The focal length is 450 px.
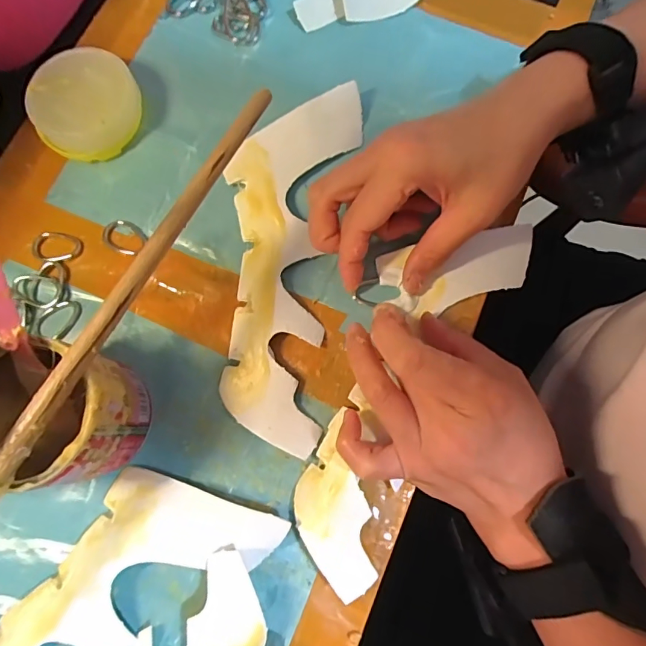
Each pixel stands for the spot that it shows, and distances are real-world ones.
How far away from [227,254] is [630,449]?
0.258 metres

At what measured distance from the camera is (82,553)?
0.230 meters

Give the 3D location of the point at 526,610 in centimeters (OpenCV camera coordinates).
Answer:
(10.3, 14.6, 22.9)

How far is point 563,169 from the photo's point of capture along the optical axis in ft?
0.822

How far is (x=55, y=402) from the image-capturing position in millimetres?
180

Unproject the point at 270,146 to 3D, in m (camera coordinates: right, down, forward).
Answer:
(-0.033, -0.111, 0.285)

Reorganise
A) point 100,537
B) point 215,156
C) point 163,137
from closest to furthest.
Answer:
point 215,156 < point 100,537 < point 163,137

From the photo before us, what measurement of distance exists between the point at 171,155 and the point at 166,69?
6.7 centimetres

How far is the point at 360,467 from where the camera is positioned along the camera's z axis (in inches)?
8.60

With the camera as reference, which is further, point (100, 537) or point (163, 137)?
point (163, 137)

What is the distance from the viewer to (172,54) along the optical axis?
1.022 feet

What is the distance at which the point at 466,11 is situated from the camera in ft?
1.059

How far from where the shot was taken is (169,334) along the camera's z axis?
0.266 metres

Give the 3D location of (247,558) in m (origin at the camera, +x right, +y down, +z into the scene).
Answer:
(-0.039, 0.122, 0.235)

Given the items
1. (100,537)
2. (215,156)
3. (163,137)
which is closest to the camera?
(215,156)

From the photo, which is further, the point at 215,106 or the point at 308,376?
the point at 215,106

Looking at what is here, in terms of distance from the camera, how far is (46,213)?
28.2 centimetres

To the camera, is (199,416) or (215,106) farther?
(215,106)

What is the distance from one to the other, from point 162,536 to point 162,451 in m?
0.044

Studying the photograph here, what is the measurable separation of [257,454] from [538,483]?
14.7cm

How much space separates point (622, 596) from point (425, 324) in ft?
0.524

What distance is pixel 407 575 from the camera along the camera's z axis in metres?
0.476

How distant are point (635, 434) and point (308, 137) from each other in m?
0.260
